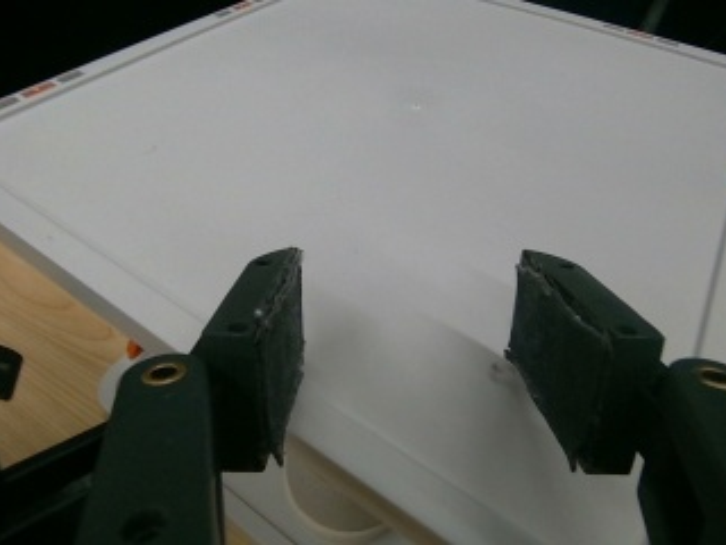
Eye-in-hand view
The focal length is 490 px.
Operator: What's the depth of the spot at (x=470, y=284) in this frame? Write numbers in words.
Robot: fourteen centimetres
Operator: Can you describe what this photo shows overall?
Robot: Two dark gripper fingers with worn, rough pads reach over a large, flat white surface that looks mostly bare. Part of a light wooden surface shows at the lower left, and the background at the top corners is dark.
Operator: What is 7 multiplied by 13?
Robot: 91
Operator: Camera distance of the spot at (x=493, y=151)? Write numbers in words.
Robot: eighteen centimetres
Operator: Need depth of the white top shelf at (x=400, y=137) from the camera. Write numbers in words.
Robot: eighteen centimetres
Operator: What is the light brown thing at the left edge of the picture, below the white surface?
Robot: A wooden surface
